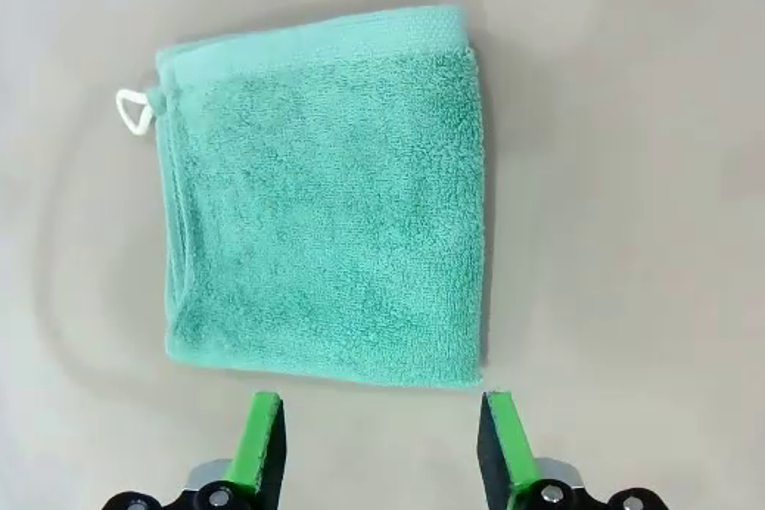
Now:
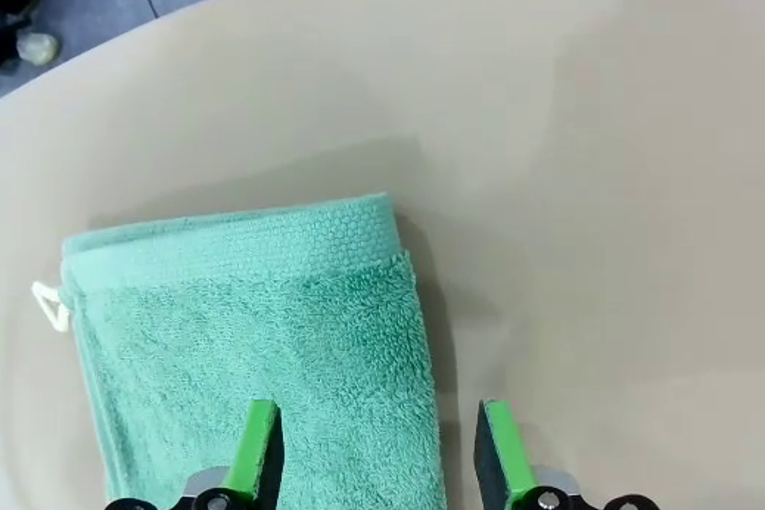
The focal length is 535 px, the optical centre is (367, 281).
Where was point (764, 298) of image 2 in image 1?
[723, 122]
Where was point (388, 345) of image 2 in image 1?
[458, 109]
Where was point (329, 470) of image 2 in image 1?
[396, 219]
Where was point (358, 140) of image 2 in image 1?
out of view
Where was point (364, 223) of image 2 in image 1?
[447, 27]
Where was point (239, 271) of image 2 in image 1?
[345, 54]
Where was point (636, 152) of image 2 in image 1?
[634, 10]
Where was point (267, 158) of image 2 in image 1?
out of view
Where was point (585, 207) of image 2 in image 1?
[597, 42]
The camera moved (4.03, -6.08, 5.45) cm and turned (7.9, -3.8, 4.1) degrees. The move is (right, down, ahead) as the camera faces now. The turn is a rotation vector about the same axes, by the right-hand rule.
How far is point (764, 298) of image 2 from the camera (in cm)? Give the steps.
In image 1: (723, 122)
Lens distortion: too large to triangulate
Depth by eye ~ 13.5 cm
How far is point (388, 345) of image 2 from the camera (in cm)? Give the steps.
In image 1: (458, 109)
Lens distortion: small
With the camera's turn undone = (458, 109) rotated by (-7.9, 3.8, -4.1) degrees = (481, 179)
Disparity in y = 179 - 345 = -166 px
Pixels from centre = 179 - 281 = -102 px
Depth = (focal length * move down - pixels from centre * move ahead) / disparity = (535 * (-6.08) - (-102) * 5.45) / (-166) = (-3252.8 - (-555.9)) / (-166) = -2696.9 / (-166) = 16.2 cm
